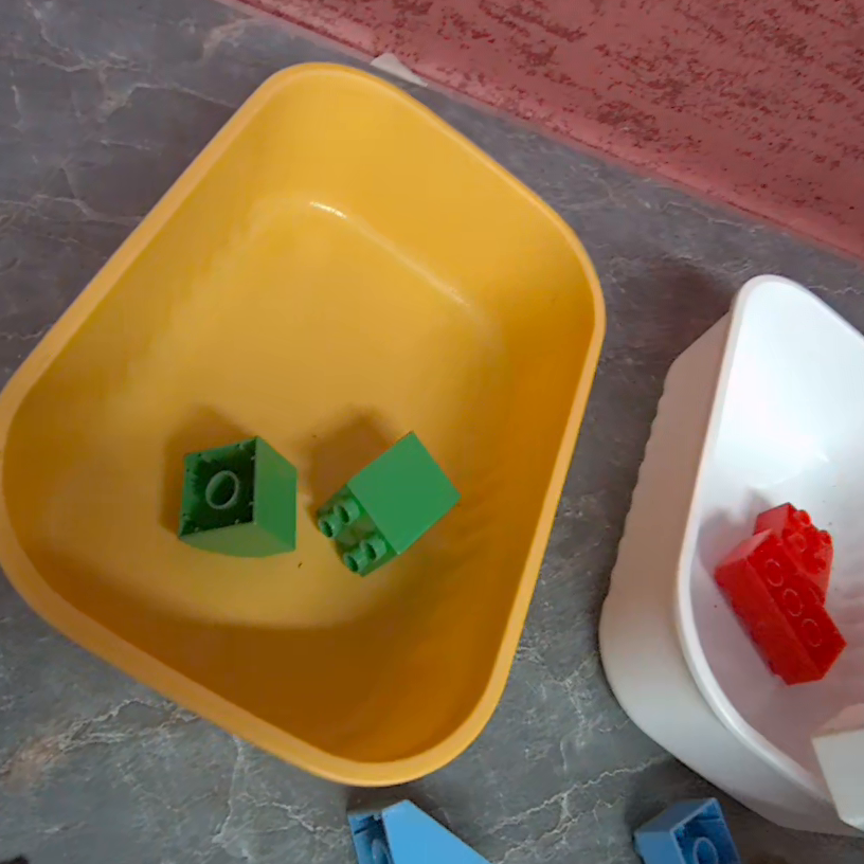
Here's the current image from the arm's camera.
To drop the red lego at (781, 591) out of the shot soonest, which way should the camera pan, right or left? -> left
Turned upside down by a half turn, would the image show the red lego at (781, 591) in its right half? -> no
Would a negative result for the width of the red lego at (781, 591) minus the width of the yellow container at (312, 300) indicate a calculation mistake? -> no
